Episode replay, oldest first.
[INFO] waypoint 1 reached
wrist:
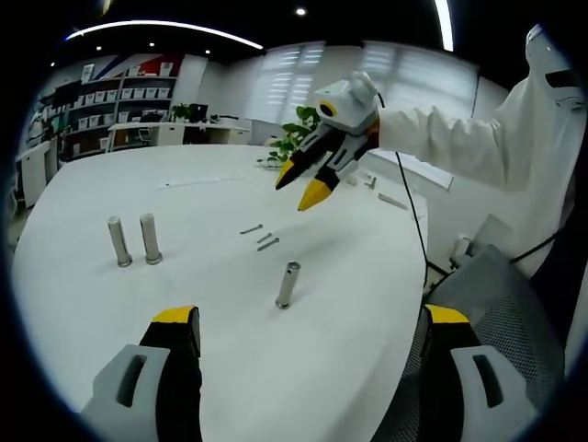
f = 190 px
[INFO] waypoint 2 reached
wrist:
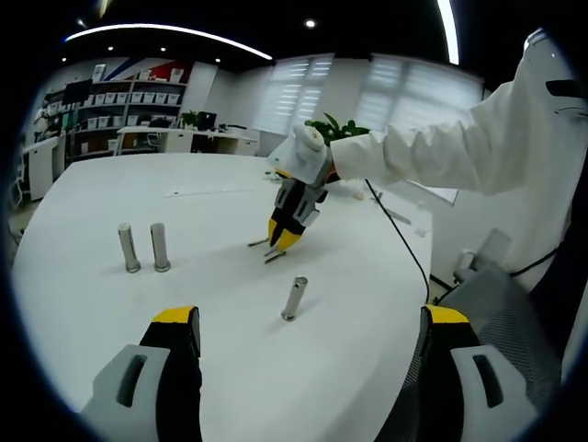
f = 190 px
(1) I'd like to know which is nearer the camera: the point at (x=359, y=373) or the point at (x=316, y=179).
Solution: point at (x=359, y=373)
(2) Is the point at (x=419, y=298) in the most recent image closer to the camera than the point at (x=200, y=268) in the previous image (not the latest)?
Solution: no
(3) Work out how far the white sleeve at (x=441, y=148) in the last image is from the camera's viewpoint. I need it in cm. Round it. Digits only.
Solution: 22
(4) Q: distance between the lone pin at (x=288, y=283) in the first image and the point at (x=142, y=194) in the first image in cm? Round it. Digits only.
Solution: 40
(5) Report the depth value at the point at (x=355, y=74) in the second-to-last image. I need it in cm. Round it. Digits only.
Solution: 18
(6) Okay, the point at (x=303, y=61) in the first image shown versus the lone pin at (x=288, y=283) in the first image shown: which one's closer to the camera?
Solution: lone pin at (x=288, y=283) in the first image shown
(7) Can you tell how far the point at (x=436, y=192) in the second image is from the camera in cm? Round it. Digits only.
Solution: 186
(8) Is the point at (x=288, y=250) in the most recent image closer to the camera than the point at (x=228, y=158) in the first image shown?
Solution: yes
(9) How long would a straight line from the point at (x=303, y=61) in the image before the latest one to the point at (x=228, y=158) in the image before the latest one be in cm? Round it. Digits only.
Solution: 305
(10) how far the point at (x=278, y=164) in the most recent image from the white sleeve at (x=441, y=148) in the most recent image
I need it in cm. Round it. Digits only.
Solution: 24
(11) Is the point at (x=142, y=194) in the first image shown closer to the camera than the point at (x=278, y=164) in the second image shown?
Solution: no
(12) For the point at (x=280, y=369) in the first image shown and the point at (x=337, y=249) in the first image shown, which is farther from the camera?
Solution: point at (x=337, y=249) in the first image shown
